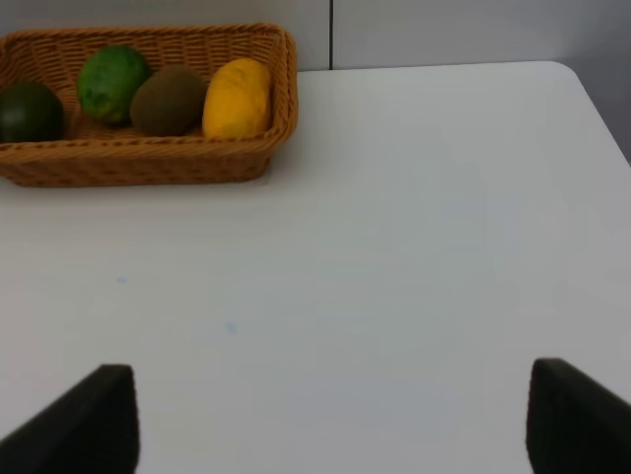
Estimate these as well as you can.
[request] Along the viewing direction, how far away is the brown kiwi at (169, 99)?
[reply] Around 53.3 centimeters
[request] What is the depth value of the dark green fruit at (29, 111)?
[reply] Around 52.5 centimeters
[request] What is the distance between the camera and the light green fruit at (111, 81)?
[reply] Around 54.5 centimeters
[request] Compute the depth of the light orange-tan basket at (139, 163) in camera coordinates.
[reply] Around 49.8 centimeters
